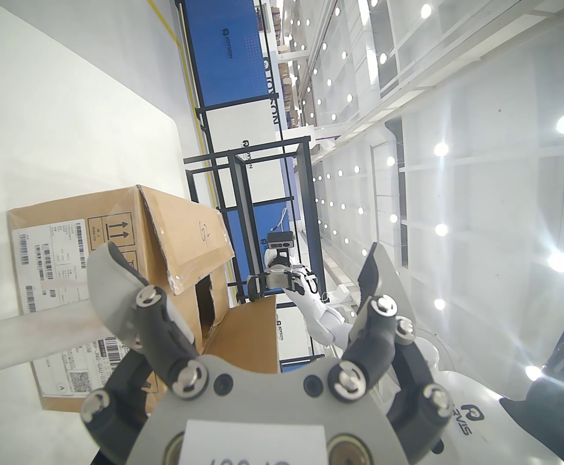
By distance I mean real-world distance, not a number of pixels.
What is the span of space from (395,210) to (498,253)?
213.4 cm

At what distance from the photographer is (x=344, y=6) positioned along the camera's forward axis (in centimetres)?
422.0

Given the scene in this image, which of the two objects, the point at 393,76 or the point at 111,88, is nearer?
the point at 111,88

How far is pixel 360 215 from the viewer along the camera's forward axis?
20.125ft

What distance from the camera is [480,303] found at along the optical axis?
3699 mm

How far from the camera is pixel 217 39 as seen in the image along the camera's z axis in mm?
2653

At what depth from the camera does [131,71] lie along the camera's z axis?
59.11 inches

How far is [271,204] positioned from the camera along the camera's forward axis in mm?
3150

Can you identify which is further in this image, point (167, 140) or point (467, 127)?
point (467, 127)

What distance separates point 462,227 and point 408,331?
17.136ft

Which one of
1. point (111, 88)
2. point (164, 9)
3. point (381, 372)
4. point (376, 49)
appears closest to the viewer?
point (381, 372)

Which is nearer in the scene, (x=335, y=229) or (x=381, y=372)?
(x=381, y=372)

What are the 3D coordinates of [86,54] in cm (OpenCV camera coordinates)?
(-104.4, -104.1, 107.6)

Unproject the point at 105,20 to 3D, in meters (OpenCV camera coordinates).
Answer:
(-1.089, -1.433, 1.228)

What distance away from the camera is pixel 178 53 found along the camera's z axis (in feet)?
8.154

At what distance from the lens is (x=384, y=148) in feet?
16.540

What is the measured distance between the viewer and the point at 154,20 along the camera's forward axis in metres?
1.938

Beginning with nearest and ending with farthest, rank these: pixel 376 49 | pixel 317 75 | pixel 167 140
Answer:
pixel 167 140 → pixel 376 49 → pixel 317 75

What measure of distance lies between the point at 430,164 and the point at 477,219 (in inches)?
54.41

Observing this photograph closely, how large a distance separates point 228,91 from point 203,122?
536 mm

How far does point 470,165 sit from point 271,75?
12.379ft

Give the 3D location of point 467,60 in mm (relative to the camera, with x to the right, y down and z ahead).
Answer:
(3356, -2981, 3163)

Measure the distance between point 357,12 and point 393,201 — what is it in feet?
13.506
